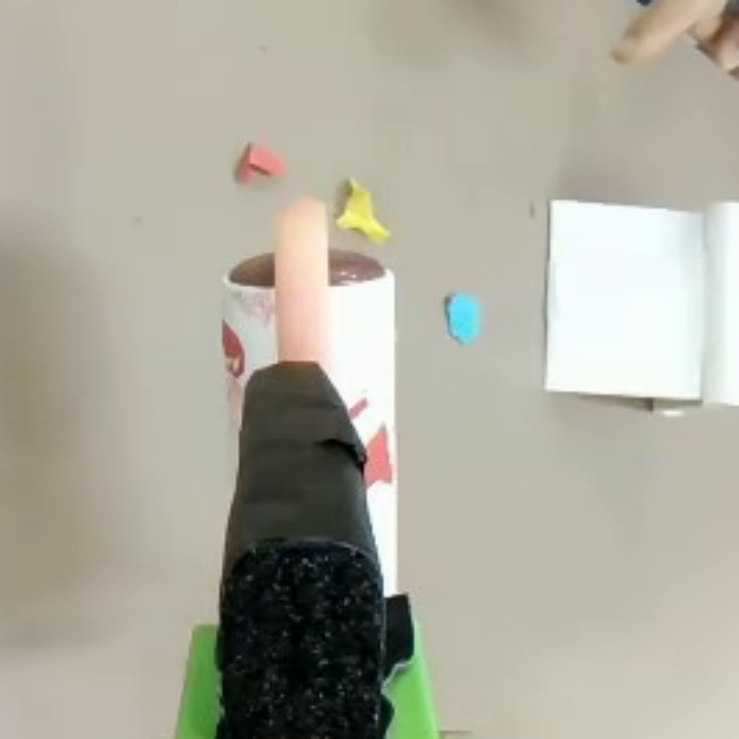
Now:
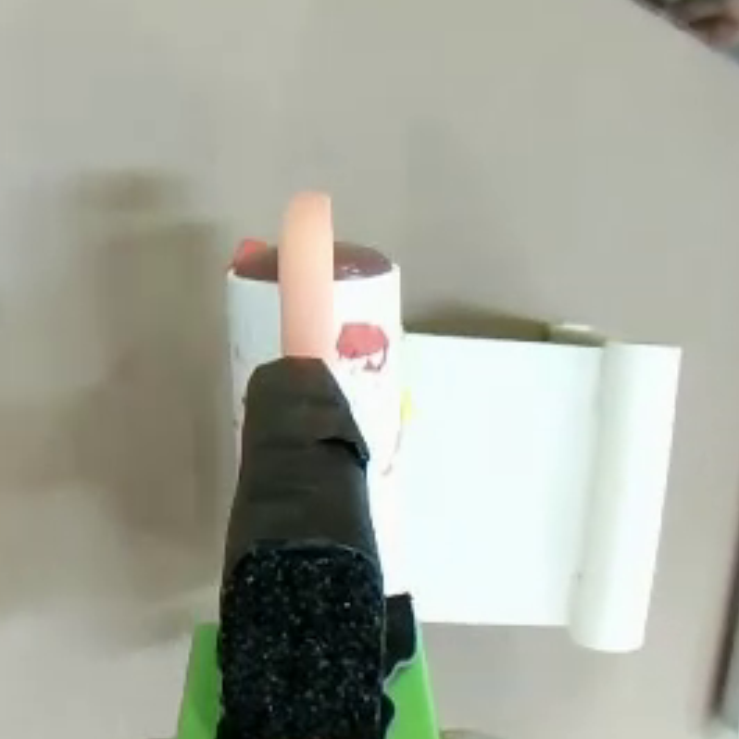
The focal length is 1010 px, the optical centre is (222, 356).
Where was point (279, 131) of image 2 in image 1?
[506, 68]
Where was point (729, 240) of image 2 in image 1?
out of view
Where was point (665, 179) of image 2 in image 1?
[722, 169]
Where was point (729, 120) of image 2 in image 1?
out of view
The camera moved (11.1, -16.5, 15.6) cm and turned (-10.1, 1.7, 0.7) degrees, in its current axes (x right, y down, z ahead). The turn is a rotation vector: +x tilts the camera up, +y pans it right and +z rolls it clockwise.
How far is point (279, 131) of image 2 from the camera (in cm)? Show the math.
Match in image 1: (506, 68)
Lens distortion: too large to triangulate
Depth ≈ 30.6 cm
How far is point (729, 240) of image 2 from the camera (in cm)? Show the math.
Match in image 1: out of view, so can't triangulate
Depth ≈ 56.1 cm
